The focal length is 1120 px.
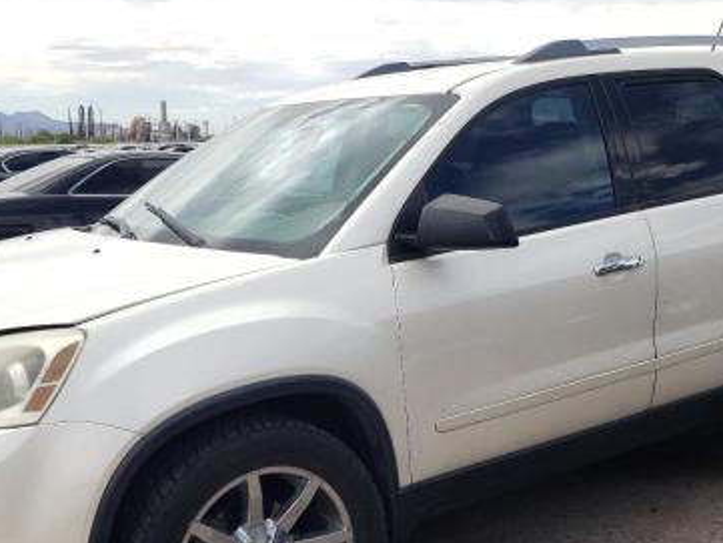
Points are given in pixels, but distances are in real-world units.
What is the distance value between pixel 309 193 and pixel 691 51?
1.88 m

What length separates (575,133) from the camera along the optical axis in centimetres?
408

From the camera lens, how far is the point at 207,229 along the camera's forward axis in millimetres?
3782

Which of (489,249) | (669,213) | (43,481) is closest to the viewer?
(43,481)

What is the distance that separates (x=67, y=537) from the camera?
110 inches

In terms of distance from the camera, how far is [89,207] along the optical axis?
36.6 feet

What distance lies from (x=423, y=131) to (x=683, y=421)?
63.1 inches

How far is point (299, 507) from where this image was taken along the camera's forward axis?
10.3ft

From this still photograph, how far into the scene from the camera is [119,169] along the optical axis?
11.6 m

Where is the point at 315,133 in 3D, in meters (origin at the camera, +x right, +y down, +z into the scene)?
(-0.17, -0.50, 4.10)

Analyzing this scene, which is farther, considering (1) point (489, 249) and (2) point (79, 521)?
(1) point (489, 249)

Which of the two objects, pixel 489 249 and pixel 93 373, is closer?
pixel 93 373

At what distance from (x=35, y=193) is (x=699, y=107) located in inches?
307

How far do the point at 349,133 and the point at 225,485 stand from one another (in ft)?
4.81

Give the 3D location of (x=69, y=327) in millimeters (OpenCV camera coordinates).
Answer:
(-761, 146, 2909)

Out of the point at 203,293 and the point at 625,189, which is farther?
the point at 625,189

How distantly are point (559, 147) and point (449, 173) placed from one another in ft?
1.79

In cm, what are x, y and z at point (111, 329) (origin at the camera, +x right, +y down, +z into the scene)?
(-65, 15, 292)

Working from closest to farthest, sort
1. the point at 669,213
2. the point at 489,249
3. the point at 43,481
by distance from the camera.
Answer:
the point at 43,481 < the point at 489,249 < the point at 669,213

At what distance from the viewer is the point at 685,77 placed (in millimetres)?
4541

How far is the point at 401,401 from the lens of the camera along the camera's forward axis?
3395 mm

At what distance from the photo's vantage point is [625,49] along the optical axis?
443 cm

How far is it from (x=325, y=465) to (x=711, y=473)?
2.61 meters
